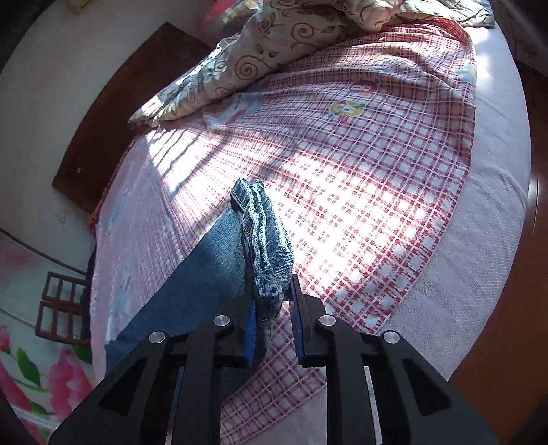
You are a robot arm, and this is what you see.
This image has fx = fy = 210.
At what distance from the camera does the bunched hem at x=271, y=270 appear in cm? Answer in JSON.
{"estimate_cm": 11.0}

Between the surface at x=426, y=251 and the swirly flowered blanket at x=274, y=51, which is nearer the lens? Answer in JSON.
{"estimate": "surface at x=426, y=251"}

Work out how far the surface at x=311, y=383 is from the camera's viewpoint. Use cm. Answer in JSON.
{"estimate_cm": 12.2}

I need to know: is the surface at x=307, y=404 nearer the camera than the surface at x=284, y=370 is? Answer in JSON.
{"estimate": true}

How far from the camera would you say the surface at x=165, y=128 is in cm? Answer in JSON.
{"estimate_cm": 79.9}

